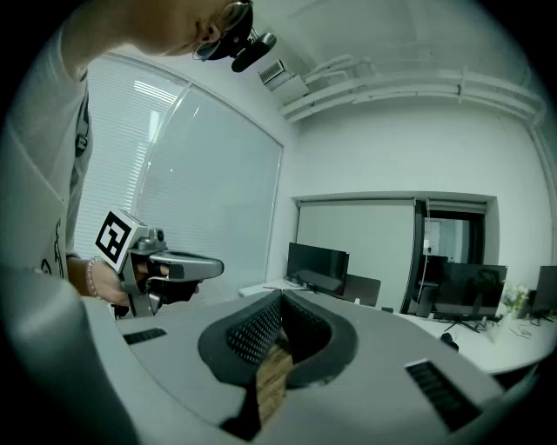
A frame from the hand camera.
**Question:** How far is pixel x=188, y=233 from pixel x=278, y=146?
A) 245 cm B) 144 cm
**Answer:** B)

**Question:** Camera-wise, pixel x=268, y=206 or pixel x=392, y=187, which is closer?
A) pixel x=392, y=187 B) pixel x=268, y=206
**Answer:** A)

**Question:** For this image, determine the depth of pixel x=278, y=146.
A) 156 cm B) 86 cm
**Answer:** A)

